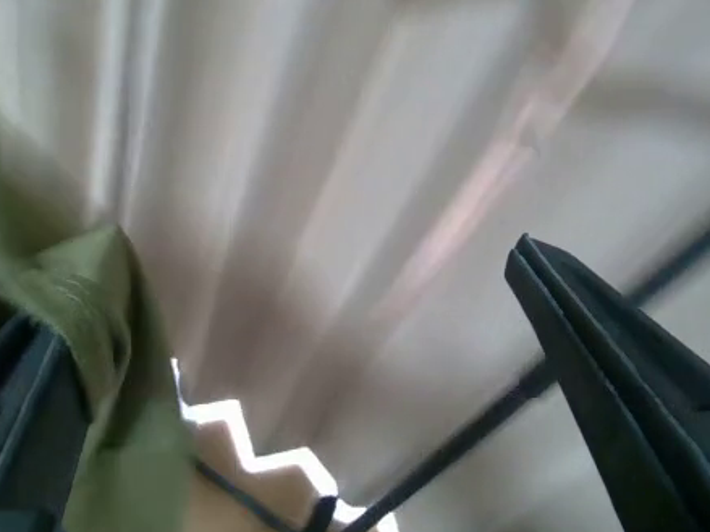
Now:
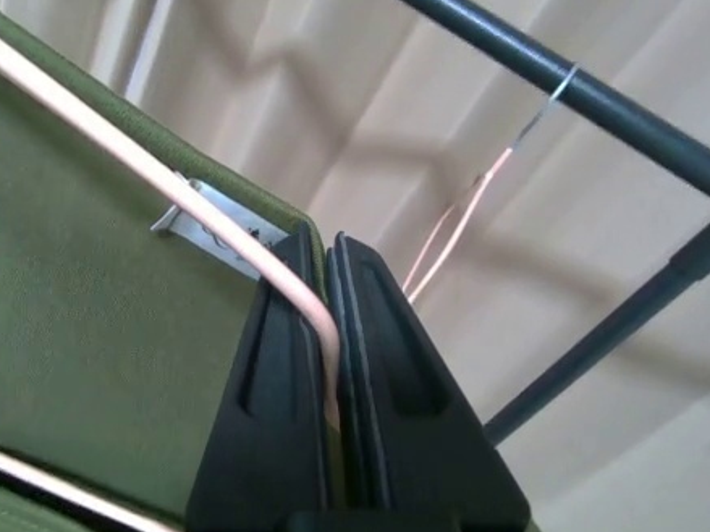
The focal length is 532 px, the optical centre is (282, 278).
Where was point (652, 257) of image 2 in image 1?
out of view
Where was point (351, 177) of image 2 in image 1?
[426, 17]
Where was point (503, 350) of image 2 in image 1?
[624, 215]
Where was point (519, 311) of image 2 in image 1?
[647, 163]
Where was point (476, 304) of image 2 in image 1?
[589, 162]
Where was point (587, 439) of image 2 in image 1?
out of view
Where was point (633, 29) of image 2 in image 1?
out of view
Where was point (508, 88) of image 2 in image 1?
out of view
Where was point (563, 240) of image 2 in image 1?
out of view
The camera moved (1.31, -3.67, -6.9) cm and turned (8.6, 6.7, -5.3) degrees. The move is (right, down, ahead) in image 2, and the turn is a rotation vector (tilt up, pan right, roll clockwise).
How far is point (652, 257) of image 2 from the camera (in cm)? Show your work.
In image 1: out of view, so can't triangulate
Depth ≈ 50.2 cm
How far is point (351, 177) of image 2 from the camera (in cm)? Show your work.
In image 1: (426, 17)
Lens distortion: small
Corrected for the turn = (426, 17) rotated by (-8.6, -6.7, 5.3) degrees = (373, 125)
Shift in y = 125 − 177 = -52 px
Pixels from centre = 125 − 278 = -153 px
Depth = (focal length × move down − pixels from centre × move ahead) ÷ shift = (532 × (-3.67) − (-153) × (-6.9)) ÷ (-52) = (-1952.44 − 1055.7) ÷ (-52) = -3008.14 ÷ (-52) = 57.8 cm
